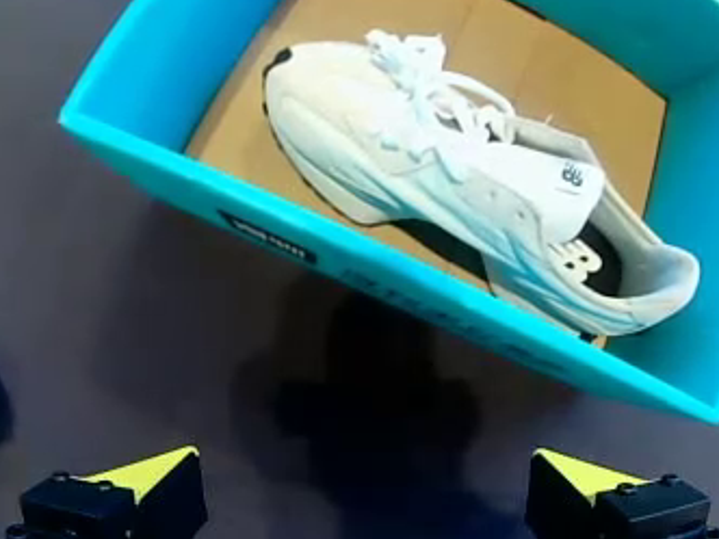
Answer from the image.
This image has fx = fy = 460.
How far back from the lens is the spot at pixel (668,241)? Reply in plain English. The spot at pixel (668,241) sits 29.5cm from the camera.
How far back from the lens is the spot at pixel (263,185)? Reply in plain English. The spot at pixel (263,185) sits 31.1cm from the camera.
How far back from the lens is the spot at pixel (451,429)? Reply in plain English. The spot at pixel (451,429) sits 30.9cm from the camera.
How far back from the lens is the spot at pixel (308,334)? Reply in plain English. The spot at pixel (308,334) sits 30.6cm from the camera.
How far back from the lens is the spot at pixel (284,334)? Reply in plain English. The spot at pixel (284,334) sits 30.5cm from the camera.
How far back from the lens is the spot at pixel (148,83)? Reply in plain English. The spot at pixel (148,83) sits 21.7cm from the camera.
